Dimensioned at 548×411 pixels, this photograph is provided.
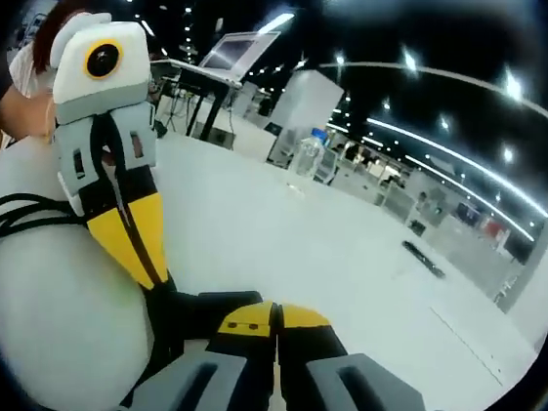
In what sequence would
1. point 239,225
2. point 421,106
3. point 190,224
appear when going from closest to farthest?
point 190,224 < point 239,225 < point 421,106

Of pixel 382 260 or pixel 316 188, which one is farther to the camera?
pixel 316 188

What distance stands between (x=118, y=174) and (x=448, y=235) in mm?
1054

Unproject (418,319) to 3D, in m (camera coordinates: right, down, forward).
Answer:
(0.171, 0.138, 0.174)

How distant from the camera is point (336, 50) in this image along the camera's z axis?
290.3 cm

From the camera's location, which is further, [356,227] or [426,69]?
[426,69]

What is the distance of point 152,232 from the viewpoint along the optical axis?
0.315ft

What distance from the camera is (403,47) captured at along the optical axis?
1.848 metres

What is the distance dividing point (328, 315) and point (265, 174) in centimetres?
35.5

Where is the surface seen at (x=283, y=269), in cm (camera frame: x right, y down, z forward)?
(0.8, 5.8, 17.8)

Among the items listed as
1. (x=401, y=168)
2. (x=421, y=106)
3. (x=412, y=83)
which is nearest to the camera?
(x=412, y=83)

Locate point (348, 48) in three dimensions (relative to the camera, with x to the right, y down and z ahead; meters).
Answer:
(1.261, -2.764, 2.674)

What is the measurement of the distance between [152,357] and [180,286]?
0.173ft

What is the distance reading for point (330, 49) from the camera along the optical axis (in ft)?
9.678

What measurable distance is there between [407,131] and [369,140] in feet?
3.495

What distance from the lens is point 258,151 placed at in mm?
2056

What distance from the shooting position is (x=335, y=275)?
0.667ft

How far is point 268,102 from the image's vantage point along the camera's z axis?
183.06 inches

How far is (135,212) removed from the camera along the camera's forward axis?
94mm

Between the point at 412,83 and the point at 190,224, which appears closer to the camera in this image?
the point at 190,224

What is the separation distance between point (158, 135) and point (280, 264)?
346mm

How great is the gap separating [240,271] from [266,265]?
0.029 m

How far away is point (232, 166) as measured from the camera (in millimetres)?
401
